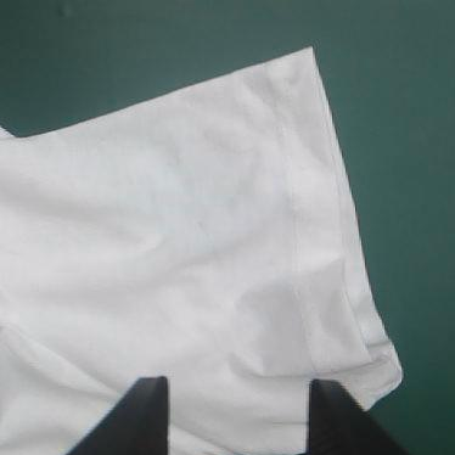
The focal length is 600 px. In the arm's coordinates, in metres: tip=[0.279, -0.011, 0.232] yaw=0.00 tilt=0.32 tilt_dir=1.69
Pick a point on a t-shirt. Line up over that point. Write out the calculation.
T-shirt: at (125, 242)
Spot straight below the gripper: (246, 322)
Offset right in the picture ≈ -0.056 m
Offset up in the picture ≈ 0.034 m
Picture right, in the arm's axes = (cos(yaw), sin(yaw)) = (cos(0.00), sin(0.00)) = (1.000, 0.000)
Picture up, in the arm's axes = (-sin(yaw), cos(yaw)) = (0.000, 1.000)
Move = offset right · picture right + offset up · picture up = -0.056 · (1.000, 0.000) + 0.034 · (0.000, 1.000) = (-0.056, 0.034) m
Target = tip + move = (0.279, -0.011) + (-0.056, 0.034) = (0.223, 0.023) m
Distance to move = √((-0.056)² + 0.034²) = 0.066 m
Lined up already (within 0.02 m)? 0.066 ≥ 0.02, so no
